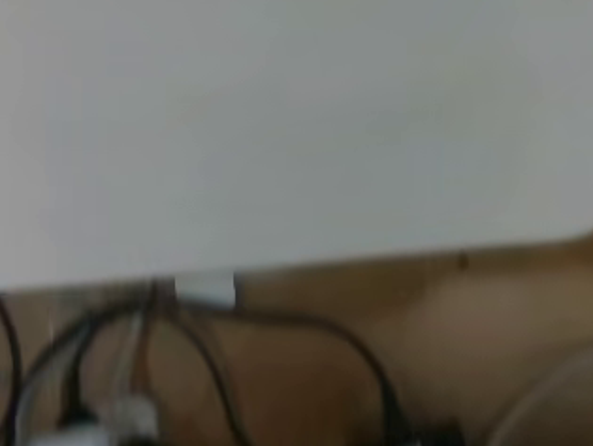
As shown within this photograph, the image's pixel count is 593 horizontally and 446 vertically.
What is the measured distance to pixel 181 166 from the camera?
0.456 m

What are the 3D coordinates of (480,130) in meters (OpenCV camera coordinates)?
(0.072, -0.036, 0.444)

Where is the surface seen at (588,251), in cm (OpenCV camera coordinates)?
(32.4, 3.2, 126.1)

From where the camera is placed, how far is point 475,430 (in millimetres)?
1272

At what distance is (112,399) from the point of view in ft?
4.376

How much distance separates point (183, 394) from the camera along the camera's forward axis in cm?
132.0

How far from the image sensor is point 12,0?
464 mm

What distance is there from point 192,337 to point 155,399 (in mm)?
80

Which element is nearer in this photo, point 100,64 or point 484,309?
point 100,64

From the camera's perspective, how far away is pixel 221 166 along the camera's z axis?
1.490 feet

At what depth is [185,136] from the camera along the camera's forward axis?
45.6 centimetres

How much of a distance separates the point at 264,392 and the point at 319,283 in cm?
13.5

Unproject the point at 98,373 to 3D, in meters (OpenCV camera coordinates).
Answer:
(-0.218, 0.167, 1.337)

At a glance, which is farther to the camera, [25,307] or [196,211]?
[25,307]

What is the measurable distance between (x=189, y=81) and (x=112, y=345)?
3.002 feet

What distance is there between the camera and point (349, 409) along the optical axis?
1298 mm

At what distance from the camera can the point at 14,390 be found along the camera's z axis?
133.8 centimetres

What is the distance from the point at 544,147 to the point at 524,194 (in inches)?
0.80

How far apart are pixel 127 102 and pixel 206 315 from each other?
2.859 feet

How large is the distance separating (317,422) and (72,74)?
35.19 inches

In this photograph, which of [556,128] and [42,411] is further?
[42,411]
